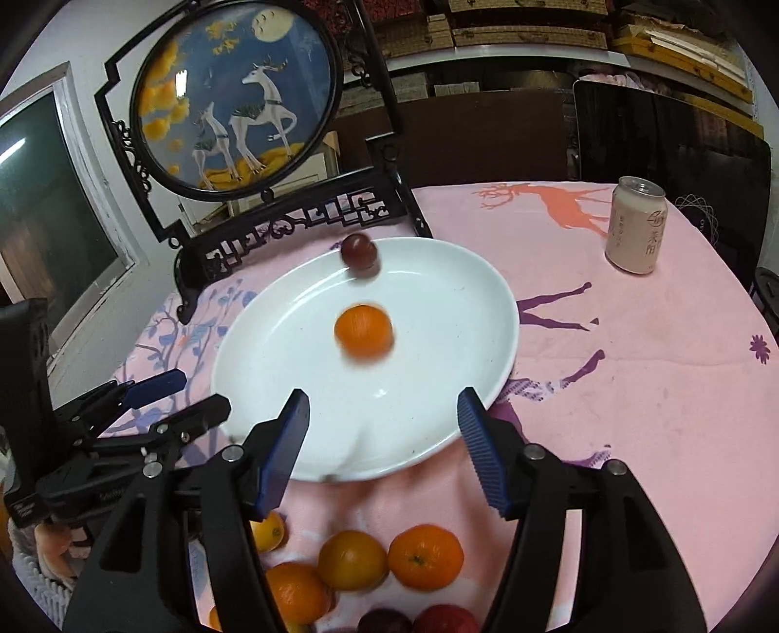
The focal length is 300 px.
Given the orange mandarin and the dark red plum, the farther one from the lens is the dark red plum.
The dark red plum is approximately 4.0 cm in width.
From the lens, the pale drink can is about 19.7 cm away.
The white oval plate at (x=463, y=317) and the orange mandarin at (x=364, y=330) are 8.2 cm apart.
